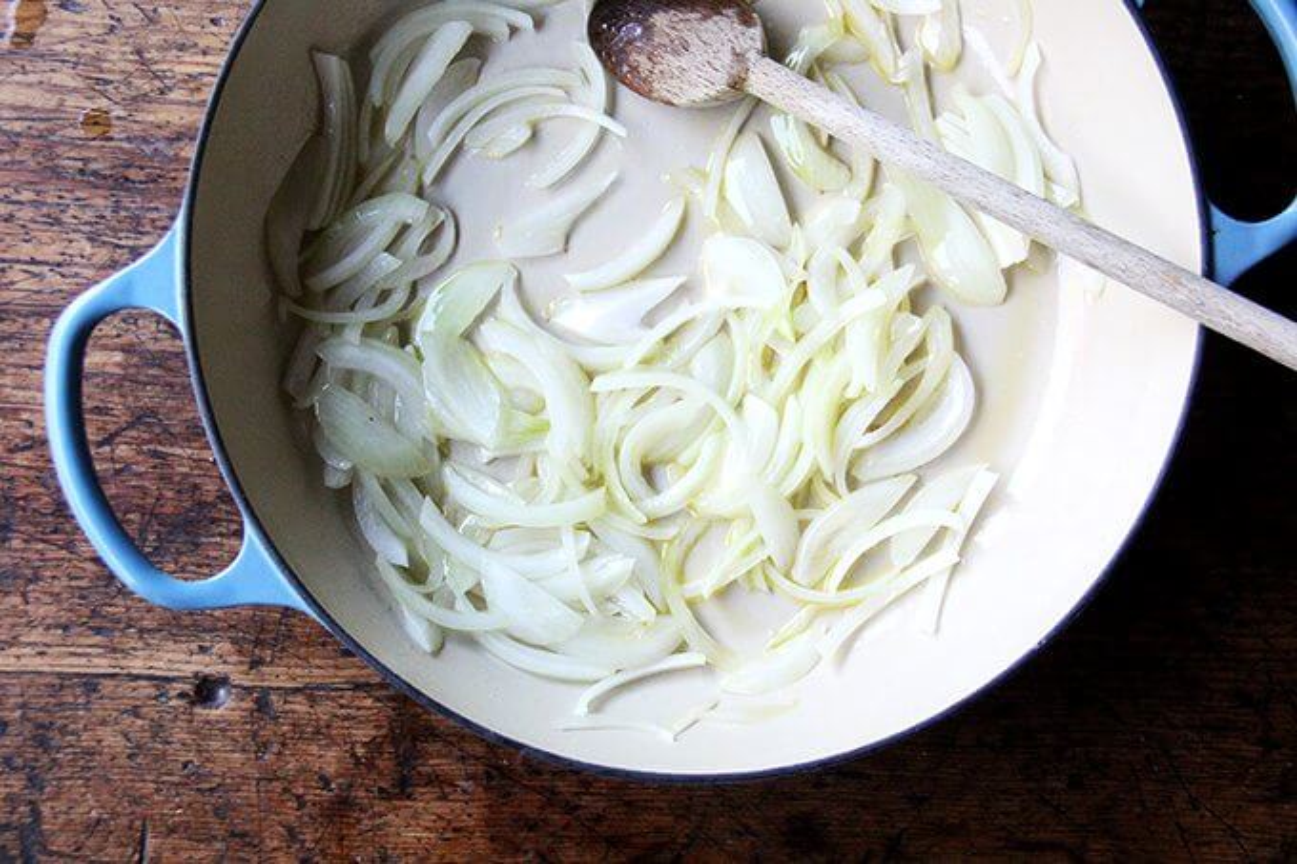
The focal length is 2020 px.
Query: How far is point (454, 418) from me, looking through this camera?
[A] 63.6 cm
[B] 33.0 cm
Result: [A] 63.6 cm
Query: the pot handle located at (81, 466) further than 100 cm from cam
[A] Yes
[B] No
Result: [B] No
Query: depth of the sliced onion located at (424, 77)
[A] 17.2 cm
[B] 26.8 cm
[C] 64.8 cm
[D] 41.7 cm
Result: [C] 64.8 cm
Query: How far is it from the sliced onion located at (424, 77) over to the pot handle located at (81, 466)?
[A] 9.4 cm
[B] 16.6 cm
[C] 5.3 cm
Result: [B] 16.6 cm
